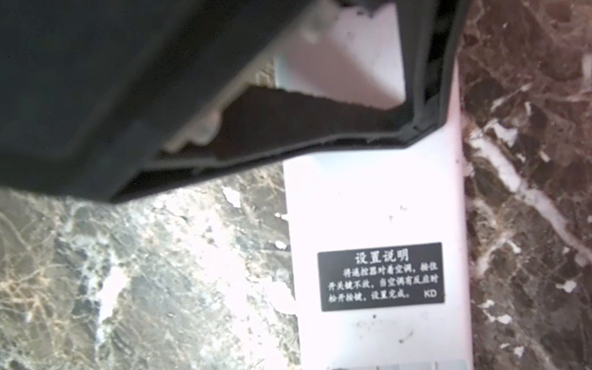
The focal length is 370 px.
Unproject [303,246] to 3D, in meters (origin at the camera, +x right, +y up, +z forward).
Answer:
(0.003, -0.017, 0.110)

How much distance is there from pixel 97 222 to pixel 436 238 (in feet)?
0.377

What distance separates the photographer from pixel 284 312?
130 millimetres

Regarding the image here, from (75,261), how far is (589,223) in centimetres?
17.8

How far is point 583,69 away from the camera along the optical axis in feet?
0.378

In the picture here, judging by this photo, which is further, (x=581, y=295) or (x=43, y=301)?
(x=43, y=301)

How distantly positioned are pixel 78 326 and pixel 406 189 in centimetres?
12.4

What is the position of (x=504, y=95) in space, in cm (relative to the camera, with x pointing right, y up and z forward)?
(6.9, 2.8, 11.9)

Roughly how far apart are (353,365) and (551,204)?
0.083m

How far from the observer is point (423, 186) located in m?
0.105

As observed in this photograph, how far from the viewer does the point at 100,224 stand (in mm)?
141

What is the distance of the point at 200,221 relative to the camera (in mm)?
135

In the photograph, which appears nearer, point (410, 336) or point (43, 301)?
point (410, 336)

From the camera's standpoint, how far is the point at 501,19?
0.394 ft

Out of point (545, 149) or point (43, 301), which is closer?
point (545, 149)

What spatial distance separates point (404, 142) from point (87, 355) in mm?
131

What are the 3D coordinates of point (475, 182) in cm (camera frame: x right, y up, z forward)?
(6.1, 0.1, 12.0)

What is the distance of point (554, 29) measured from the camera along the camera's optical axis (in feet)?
0.384

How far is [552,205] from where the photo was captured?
0.115 metres

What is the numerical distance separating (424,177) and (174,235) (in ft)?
0.285

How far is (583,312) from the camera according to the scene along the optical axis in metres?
0.112
